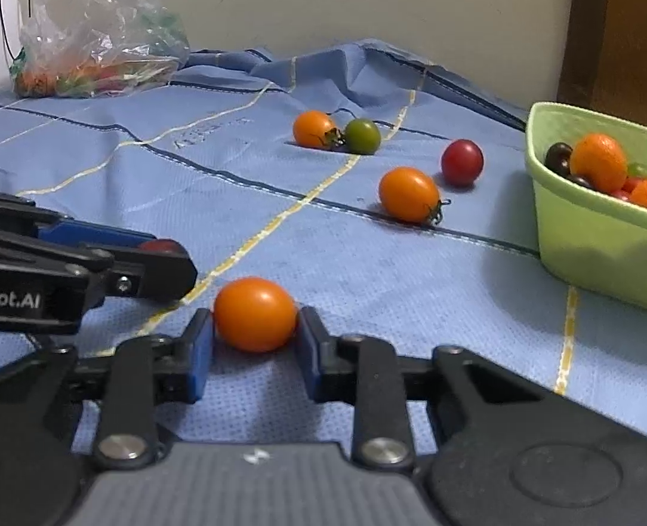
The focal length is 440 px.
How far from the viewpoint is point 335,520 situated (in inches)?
1.84

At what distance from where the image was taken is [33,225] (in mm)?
159

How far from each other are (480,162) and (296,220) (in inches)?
4.98

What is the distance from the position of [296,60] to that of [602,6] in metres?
0.341

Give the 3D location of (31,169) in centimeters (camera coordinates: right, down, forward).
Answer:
(-22.3, -6.8, 28.3)

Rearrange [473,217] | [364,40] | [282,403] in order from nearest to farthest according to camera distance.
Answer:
[282,403] → [473,217] → [364,40]

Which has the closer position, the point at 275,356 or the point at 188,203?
the point at 275,356

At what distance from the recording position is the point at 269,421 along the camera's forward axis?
0.455ft

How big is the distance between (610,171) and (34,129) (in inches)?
19.14

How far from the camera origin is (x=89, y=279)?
0.367ft

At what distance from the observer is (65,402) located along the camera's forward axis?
0.071 metres

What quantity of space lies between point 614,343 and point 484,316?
65 millimetres

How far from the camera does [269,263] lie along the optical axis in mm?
207

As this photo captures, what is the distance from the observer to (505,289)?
0.195 m

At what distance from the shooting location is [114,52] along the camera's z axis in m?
0.445

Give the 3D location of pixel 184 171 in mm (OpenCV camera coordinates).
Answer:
(-93, -61, 284)

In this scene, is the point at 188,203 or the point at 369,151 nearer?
the point at 188,203

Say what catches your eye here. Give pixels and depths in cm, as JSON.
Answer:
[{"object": "orange tomato", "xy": [255, 314], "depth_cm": 13.6}]
